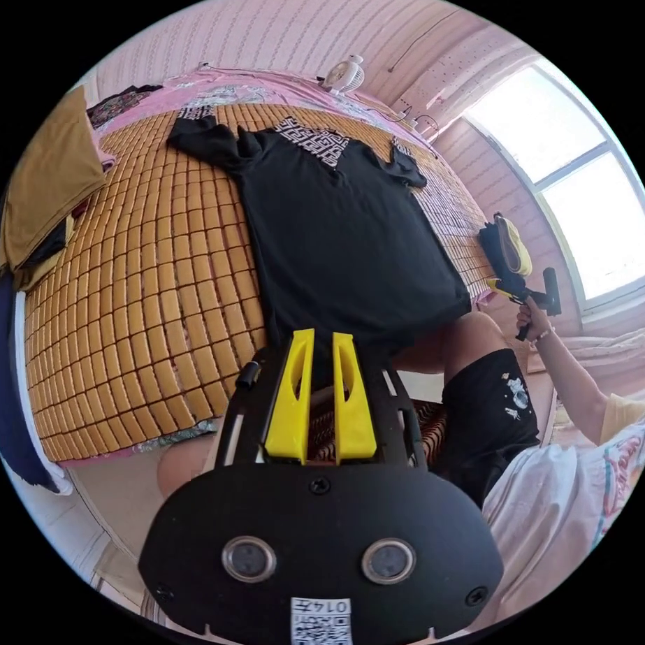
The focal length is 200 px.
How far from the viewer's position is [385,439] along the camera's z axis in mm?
60

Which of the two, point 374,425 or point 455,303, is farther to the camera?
point 455,303

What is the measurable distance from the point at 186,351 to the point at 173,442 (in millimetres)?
117

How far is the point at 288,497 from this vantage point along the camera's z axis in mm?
40

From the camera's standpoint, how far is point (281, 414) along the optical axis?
70 millimetres

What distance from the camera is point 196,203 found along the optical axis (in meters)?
0.222

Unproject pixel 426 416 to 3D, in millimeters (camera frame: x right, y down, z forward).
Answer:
(213, 190, 341)

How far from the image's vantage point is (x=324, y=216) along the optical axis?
29.5 centimetres

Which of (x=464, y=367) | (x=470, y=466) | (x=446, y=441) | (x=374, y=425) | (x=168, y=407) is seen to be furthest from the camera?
(x=464, y=367)

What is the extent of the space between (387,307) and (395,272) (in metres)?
0.074

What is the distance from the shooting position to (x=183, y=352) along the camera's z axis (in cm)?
17.7

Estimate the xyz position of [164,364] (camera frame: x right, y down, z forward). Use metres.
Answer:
(-0.167, 0.042, 0.165)

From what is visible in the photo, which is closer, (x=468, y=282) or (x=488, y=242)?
(x=468, y=282)

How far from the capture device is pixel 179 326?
0.182 metres

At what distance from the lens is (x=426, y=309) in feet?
1.053

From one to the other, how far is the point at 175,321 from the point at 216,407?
0.104 meters

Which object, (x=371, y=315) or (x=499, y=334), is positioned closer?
(x=371, y=315)

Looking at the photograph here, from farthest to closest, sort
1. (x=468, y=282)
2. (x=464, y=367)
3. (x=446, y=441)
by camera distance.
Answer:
(x=468, y=282) > (x=464, y=367) > (x=446, y=441)

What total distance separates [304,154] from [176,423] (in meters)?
0.507

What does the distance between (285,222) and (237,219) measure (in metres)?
0.070

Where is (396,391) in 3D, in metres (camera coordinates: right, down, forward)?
(0.033, 0.030, 0.079)

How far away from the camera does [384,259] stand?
0.316m

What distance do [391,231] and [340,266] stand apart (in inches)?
6.26
